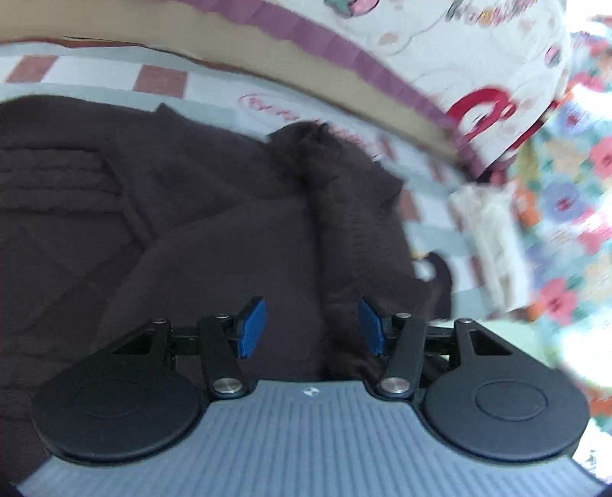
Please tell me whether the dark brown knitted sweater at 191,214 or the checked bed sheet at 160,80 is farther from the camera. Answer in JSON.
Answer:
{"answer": "checked bed sheet"}
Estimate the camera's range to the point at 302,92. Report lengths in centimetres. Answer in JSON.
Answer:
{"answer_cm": 41.1}
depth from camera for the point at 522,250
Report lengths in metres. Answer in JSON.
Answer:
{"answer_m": 0.500}
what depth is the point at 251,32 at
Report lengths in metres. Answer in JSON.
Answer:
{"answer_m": 0.307}
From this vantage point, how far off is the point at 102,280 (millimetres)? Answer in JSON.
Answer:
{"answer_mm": 156}
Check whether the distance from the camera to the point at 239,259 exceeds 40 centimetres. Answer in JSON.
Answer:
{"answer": false}
